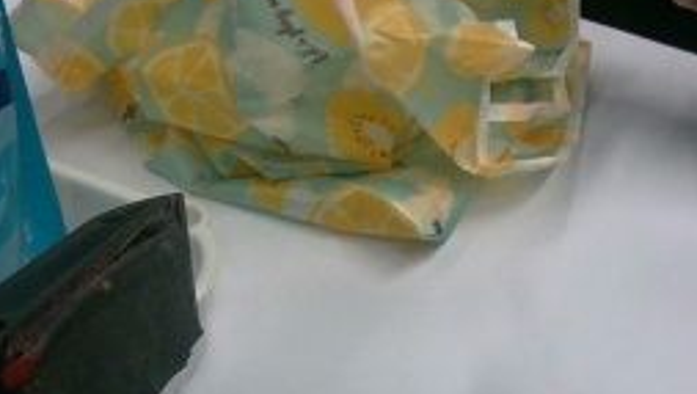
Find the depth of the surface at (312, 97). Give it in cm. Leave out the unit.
22.0

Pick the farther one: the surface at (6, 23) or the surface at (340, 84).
surface at (340, 84)

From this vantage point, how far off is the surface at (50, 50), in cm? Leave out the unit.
25.0

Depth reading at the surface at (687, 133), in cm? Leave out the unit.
33.6

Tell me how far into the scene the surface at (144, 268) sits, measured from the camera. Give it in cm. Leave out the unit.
7.6

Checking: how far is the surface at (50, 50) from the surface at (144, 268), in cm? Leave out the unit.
20.7

